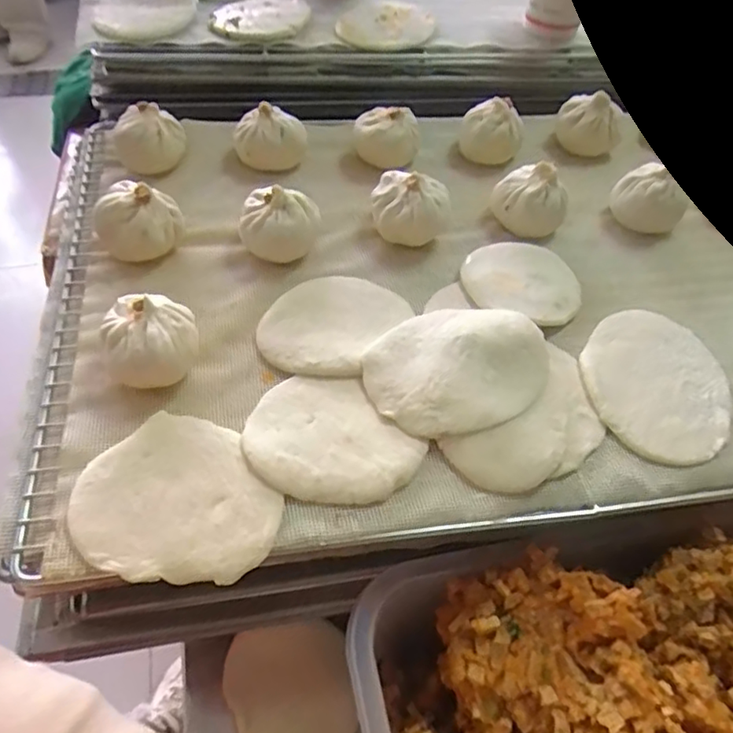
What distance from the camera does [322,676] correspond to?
40.9 centimetres

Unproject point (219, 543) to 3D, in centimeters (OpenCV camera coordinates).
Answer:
(-7.3, 8.6, 29.4)

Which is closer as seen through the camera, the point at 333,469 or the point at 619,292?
the point at 333,469

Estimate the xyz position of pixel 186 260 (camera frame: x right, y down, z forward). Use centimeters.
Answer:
(-12.9, -7.6, 41.9)

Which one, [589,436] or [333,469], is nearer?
[333,469]

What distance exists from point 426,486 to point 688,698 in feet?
0.503

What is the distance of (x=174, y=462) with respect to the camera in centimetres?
31.3

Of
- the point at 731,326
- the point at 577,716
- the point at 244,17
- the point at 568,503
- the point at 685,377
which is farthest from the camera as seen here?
the point at 244,17

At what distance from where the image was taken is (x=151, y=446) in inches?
12.47

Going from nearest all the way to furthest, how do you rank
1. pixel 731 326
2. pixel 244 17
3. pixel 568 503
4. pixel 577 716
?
pixel 577 716
pixel 568 503
pixel 731 326
pixel 244 17

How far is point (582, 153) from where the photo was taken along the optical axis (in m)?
0.559

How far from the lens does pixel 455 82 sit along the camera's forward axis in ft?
1.966

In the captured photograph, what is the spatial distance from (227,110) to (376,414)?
1.265 feet

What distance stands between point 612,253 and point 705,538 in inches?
8.63

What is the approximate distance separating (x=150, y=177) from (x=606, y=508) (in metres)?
0.403

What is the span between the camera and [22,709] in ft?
0.691

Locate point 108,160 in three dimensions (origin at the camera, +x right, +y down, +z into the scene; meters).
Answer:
(-0.216, -0.172, 0.480)

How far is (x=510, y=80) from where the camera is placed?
0.602 m

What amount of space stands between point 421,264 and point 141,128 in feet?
0.790

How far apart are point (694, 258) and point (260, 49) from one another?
0.415 metres

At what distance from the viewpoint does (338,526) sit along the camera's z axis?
1.030 ft

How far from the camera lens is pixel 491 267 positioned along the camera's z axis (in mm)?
433

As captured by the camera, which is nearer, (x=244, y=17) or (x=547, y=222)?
(x=547, y=222)
